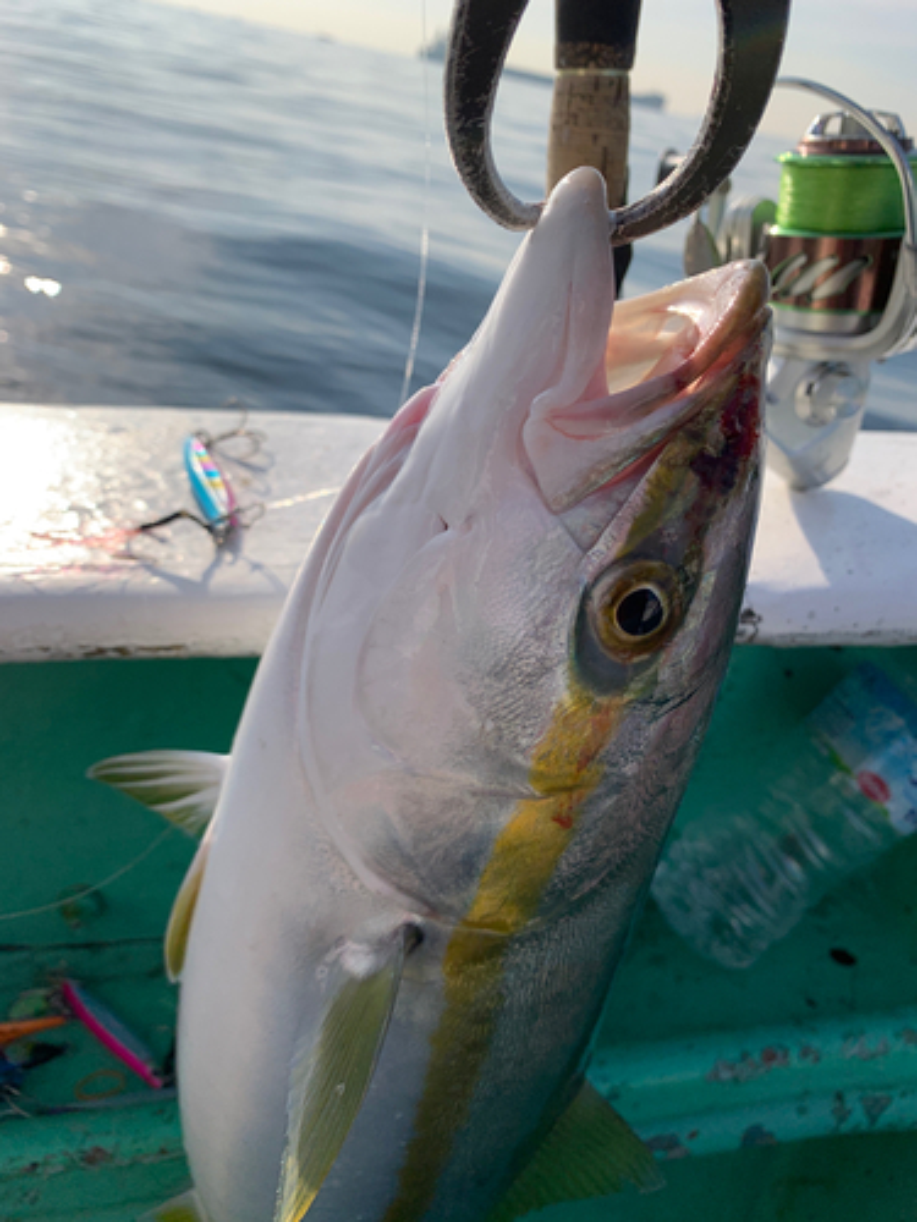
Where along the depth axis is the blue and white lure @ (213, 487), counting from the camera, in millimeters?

720 mm

